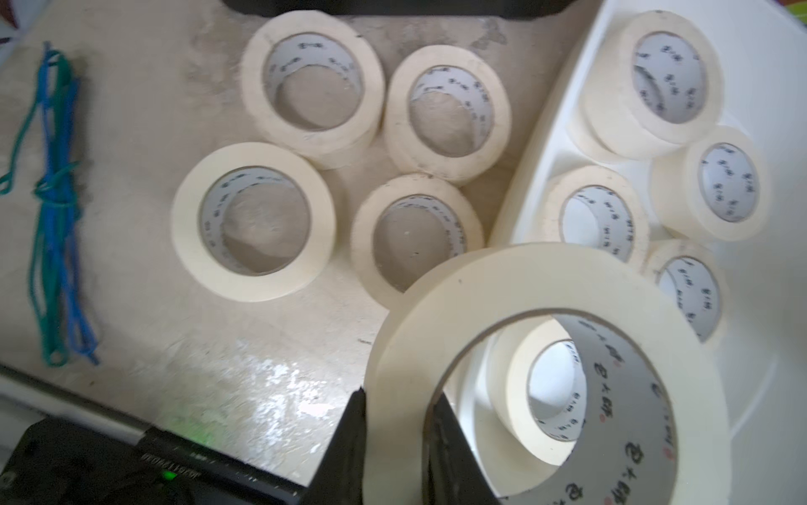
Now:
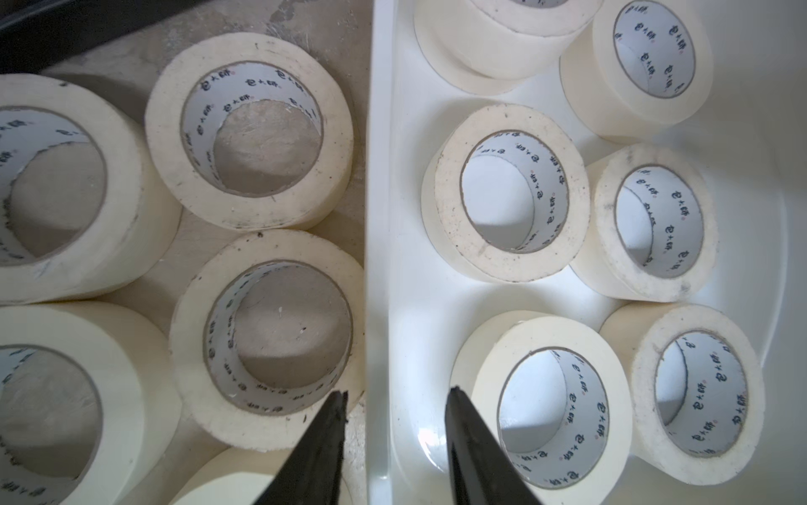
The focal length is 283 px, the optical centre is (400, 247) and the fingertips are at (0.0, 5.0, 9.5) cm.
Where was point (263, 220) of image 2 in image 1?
[435, 169]
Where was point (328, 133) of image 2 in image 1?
[492, 135]
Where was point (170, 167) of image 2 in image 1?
[396, 111]
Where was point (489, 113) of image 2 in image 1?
[598, 171]
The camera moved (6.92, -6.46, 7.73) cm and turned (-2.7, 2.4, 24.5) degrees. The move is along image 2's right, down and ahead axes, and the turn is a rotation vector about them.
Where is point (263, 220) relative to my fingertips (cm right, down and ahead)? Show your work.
In image 1: (435, 169)
Lens distortion: small
Without the rotation = (435, 169) rotated by (2.7, -2.4, -24.5) degrees = (385, 150)
Shift in x = 385 - 263 = 122 px
Pixels from centre = 385 - 400 = -15 px
Depth = (focal length * move right - pixels from centre * move ahead) / shift = (283 * 6.92 - (-15) * 7.73) / 122 = (1958.36 - (-115.95)) / 122 = 2074.31 / 122 = 17.0 cm
Right of the camera = (x - centre x) * depth / focal length = (263 - 400) * 17.0 / 283 = -8.2 cm
Down from the camera = (y - centre y) * depth / focal length = (220 - 247) * 17.0 / 283 = -1.6 cm
From the fingertips = (right, down, depth) - fingertips = (-8.2, -1.6, 17.0) - (0.0, 5.0, 9.5) = (-8.2, -6.6, 7.5) cm
Between the fingers? no
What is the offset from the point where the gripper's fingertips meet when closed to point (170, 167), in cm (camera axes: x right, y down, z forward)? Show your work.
In image 1: (396, 111)
Lens distortion: small
Without the rotation = (396, 111) rotated by (2.7, -2.4, -24.5) degrees = (324, 111)
Shift in x = 324 - 170 = 154 px
Pixels from centre = 324 - 400 = -76 px
Depth = (focal length * move right - pixels from centre * move ahead) / shift = (283 * 6.92 - (-76) * 7.73) / 154 = (1958.36 - (-587.48)) / 154 = 2545.84 / 154 = 16.5 cm
Right of the camera ≈ -13.5 cm
Down from the camera ≈ -4.4 cm
From the fingertips = (right, down, depth) - fingertips = (-13.5, -4.4, 16.5) - (0.0, 5.0, 9.5) = (-13.5, -9.4, 7.0) cm
Between the fingers? no
